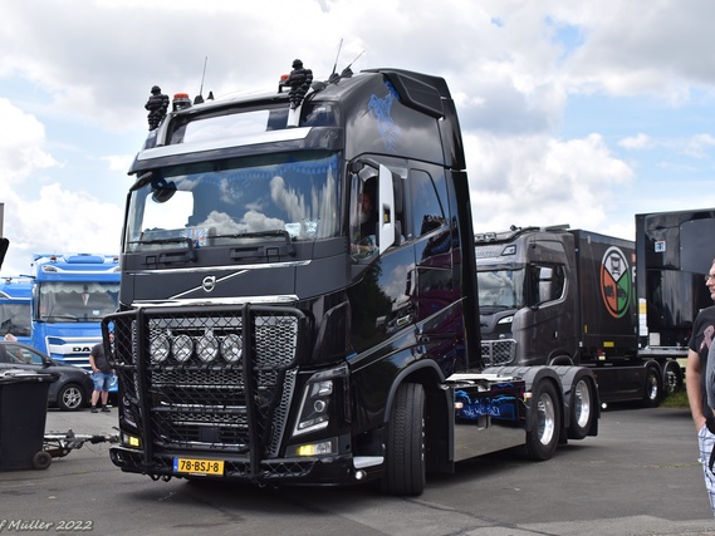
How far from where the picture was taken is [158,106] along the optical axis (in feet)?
30.0

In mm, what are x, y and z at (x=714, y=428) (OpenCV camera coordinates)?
(1938, 874, 5210)

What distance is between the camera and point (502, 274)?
49.4 ft

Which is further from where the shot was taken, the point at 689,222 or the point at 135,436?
the point at 689,222

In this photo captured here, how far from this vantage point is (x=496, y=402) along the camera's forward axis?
10.6 m

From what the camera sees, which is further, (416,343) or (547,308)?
(547,308)

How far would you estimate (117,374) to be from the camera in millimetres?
8501

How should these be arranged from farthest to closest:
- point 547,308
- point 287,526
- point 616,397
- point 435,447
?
point 616,397 → point 547,308 → point 435,447 → point 287,526

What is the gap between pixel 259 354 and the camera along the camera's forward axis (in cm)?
769

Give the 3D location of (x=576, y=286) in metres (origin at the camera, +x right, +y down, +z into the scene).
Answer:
(3.76, 0.32, 16.47)

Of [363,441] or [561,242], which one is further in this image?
[561,242]

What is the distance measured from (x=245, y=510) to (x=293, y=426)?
100 cm

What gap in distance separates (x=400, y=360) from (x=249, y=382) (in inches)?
55.8

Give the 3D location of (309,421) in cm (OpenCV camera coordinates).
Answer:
(-38, 122, 764)

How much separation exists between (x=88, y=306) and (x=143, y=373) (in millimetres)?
15074

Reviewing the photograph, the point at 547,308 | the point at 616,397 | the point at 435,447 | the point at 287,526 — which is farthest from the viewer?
the point at 616,397

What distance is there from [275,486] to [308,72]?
3.49 meters

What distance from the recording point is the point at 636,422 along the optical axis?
17157 mm

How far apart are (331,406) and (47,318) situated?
16.2 metres

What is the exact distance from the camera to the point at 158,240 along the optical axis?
843 centimetres

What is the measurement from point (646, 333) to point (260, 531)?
484 inches

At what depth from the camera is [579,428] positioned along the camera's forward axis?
41.7 feet

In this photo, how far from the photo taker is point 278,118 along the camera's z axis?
836cm
